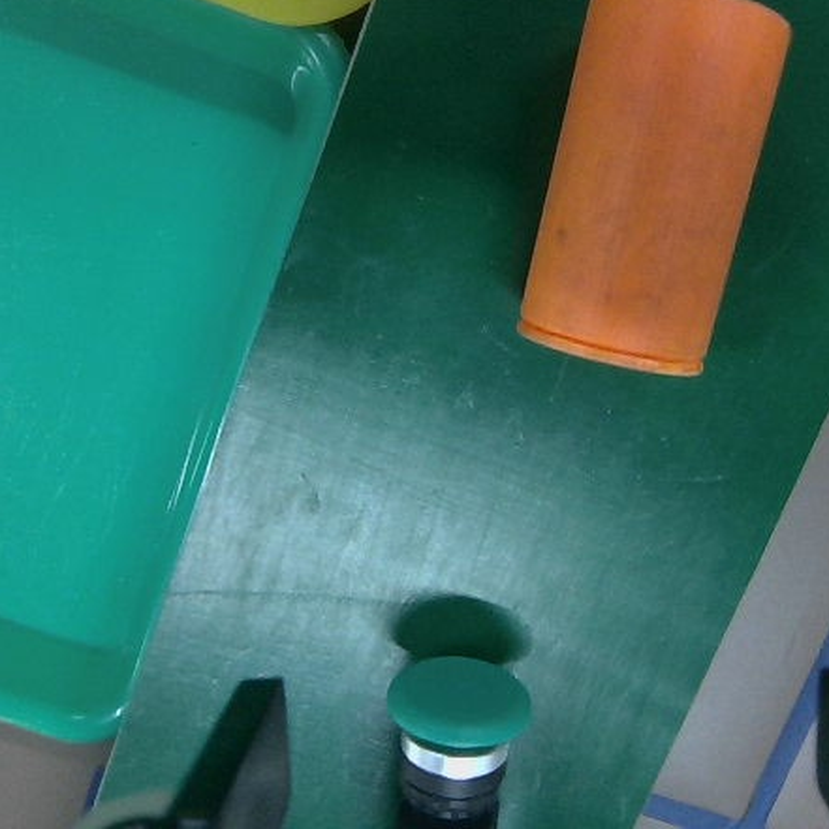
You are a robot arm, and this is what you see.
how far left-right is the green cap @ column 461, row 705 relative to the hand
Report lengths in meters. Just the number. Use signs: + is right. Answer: -0.017
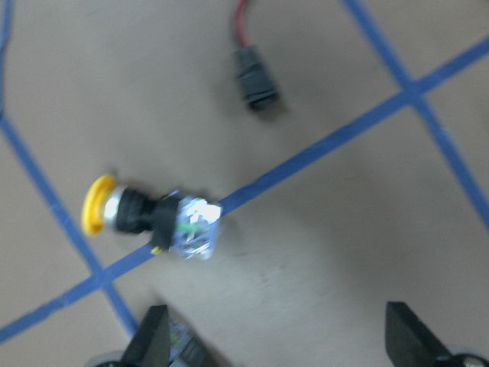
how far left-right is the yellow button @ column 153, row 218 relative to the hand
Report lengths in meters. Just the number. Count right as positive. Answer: -0.067
